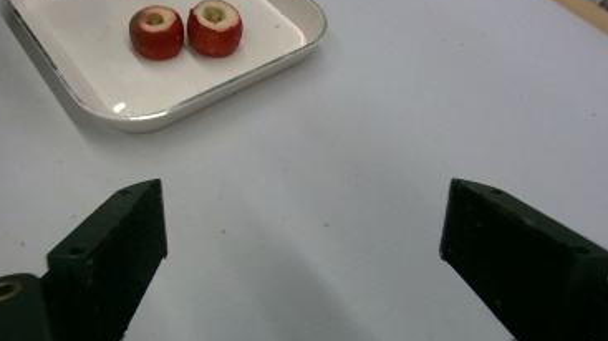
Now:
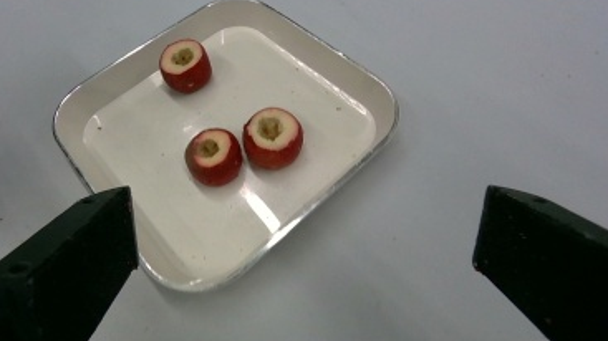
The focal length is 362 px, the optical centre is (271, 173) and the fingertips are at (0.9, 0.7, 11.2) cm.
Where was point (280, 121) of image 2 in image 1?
[224, 11]
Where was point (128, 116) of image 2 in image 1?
out of view
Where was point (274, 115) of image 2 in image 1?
[219, 6]
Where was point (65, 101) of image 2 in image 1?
out of view
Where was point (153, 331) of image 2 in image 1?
[67, 163]
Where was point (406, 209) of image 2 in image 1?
[321, 106]
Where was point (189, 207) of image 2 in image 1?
[125, 72]
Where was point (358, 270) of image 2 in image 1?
[272, 144]
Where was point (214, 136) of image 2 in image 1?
[161, 11]
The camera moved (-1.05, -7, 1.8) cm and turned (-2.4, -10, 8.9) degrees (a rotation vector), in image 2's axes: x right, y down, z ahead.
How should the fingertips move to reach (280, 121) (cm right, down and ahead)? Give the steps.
Match in image 1: (224, 11)
Lens distortion: small
Corrected for the turn = (224, 11) rotated by (2.4, 10, -8.9) degrees = (261, -1)
Disparity in y = -1 − 121 = -122 px
Pixels from centre = -1 − 173 = -174 px
Depth = (focal length × move down − pixels from centre × move ahead) / disparity = (362 × (-7) − (-174) × 1.8) / (-122) = (-2534 − (-313.2)) / (-122) = -2220.8 / (-122) = 18.2 cm
Right of the camera = (x − centre x) × depth / focal length = (280 − 271) × 18.2 / 362 = 0.5 cm
Down from the camera = (y − centre y) × depth / focal length = (121 − 173) × 18.2 / 362 = -2.6 cm
From the fingertips = (right, down, depth) − fingertips = (0.5, -2.6, 18.2) − (0.9, 0.7, 11.2) = (-0.4, -3.3, 7.0) cm
Between the fingers? no
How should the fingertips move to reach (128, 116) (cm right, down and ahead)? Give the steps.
Match in image 1: out of view, so can't triangulate
Estimated depth ≈ 21.7 cm
Right of the camera = (x − centre x) × depth / focal length = (128 − 271) × 21.7 / 362 = -8.6 cm
Down from the camera = (y − centre y) × depth / focal length = (116 − 173) × 21.7 / 362 = -3.4 cm
From the fingertips = (right, down, depth) − fingertips = (-8.6, -3.4, 21.7) − (0.9, 0.7, 11.2) = (-9.5, -4.1, 10.5) cm
Between the fingers? no
